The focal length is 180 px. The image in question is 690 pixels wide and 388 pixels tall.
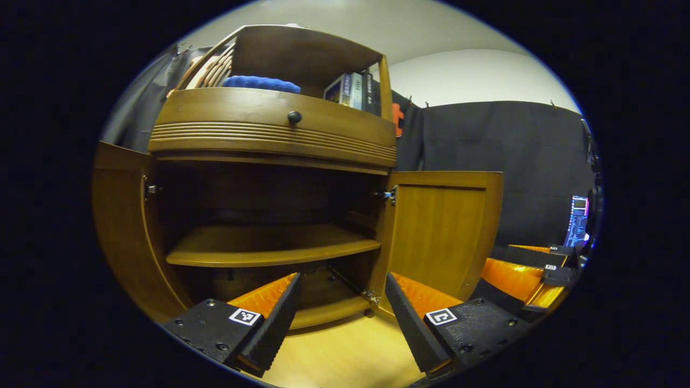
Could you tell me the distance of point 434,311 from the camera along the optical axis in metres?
0.069

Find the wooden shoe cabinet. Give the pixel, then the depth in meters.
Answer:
[269,140], 0.254 meters

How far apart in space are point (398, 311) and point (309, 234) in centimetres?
43.5

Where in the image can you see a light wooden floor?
(345, 355)

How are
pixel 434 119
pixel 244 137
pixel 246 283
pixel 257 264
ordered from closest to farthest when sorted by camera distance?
pixel 244 137 → pixel 257 264 → pixel 246 283 → pixel 434 119

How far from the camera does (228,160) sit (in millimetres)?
226

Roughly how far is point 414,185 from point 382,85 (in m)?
0.374

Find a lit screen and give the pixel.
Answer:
(577, 218)

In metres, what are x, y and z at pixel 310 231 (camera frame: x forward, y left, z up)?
(0.532, 0.108, -0.124)

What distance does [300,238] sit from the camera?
1.481 ft

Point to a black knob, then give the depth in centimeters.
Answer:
(294, 116), 25.5 centimeters

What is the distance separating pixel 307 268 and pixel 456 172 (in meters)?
0.731

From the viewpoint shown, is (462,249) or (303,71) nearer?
(462,249)

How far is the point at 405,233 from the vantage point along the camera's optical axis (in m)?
0.373

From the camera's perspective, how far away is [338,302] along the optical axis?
0.502m

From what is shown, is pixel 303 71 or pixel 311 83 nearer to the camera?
pixel 303 71

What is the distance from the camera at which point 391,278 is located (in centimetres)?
12.5

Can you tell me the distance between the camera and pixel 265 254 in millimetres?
320

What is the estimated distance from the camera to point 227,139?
0.213 m

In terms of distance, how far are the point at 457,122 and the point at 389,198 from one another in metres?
0.964

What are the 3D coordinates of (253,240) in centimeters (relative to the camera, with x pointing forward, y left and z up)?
(39.5, 23.9, -12.9)

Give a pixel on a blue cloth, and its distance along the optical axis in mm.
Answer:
[261, 83], 250 mm
